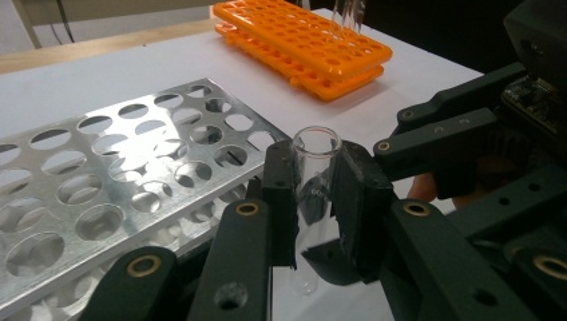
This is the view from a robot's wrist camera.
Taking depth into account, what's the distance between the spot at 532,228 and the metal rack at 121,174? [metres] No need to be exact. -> roughly 0.17 metres
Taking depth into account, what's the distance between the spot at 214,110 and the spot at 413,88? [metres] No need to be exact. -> roughly 0.31 metres
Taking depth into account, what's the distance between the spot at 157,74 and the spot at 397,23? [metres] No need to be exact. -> roughly 0.99 metres
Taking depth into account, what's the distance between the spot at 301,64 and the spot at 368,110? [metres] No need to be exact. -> roughly 0.10 metres
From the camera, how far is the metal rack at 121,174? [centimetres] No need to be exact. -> roughly 15 centimetres
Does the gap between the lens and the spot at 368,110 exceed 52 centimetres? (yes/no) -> no
